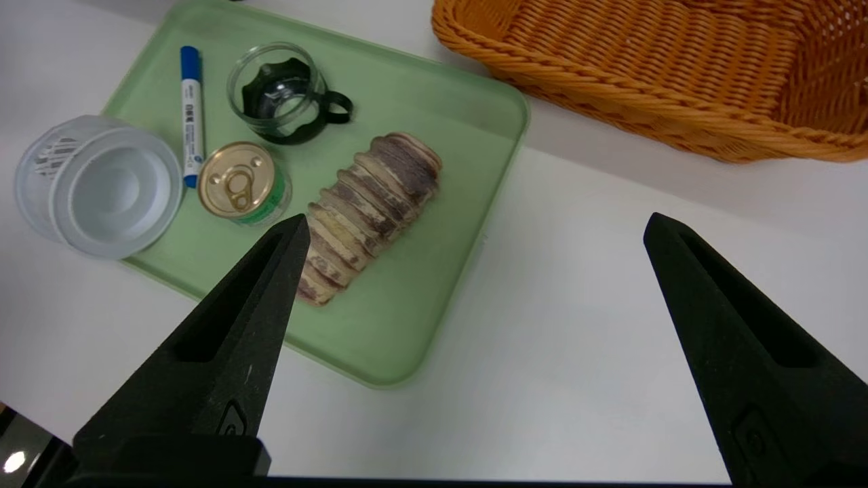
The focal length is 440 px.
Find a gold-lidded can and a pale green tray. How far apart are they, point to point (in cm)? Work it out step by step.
Gold-lidded can: at (245, 188), depth ≈ 34.7 cm
Pale green tray: at (366, 334), depth ≈ 33.9 cm
Gap across the image ≈ 14.9 cm
Depth gap = 34.7 - 33.9 = 0.8 cm
Straight-line distance = sqrt(gap across the image^2 + depth gap^2) = sqrt(14.9^2 + 0.8^2) = 14.9 cm
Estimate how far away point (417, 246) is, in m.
0.35
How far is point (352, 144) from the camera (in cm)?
38.5
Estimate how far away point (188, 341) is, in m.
0.08
